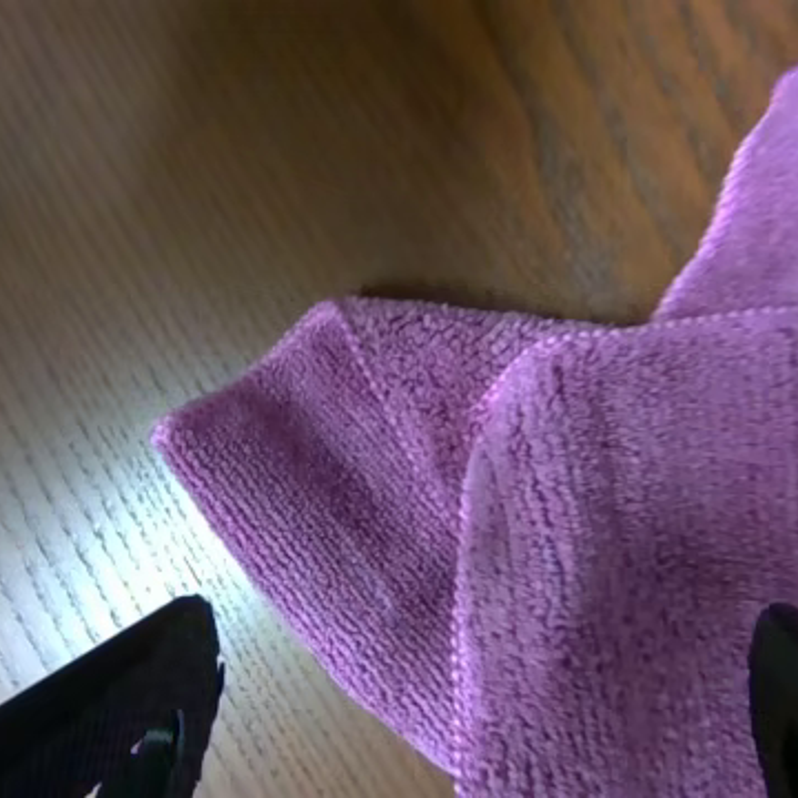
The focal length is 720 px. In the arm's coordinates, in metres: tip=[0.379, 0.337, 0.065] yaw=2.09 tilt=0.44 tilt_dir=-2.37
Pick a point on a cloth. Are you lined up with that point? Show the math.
Cloth: at (522, 497)
Where the gripper would land: (505, 580)
Error right in the picture ≈ 0.003 m
Error up in the picture ≈ 0.016 m
Picture right, in the arm's axes = (cos(yaw), sin(yaw)) = (cos(2.09), sin(2.09)) = (-0.496, 0.868)
Picture up, in the arm's axes = (-sin(yaw), cos(yaw)) = (-0.868, -0.496)
Move = error right * picture right + error up * picture up = 0.003 * (-0.496, 0.868) + 0.016 * (-0.868, -0.496) = (-0.015, -0.005) m
Goal = tip + move = (0.379, 0.337) + (-0.015, -0.005) = (0.364, 0.332) m
Distance to move = sqrt((-0.015)^2 + (-0.005)^2) = 0.016 m
Lined up (within 0.02 m)? 0.016 < 0.02, so yes
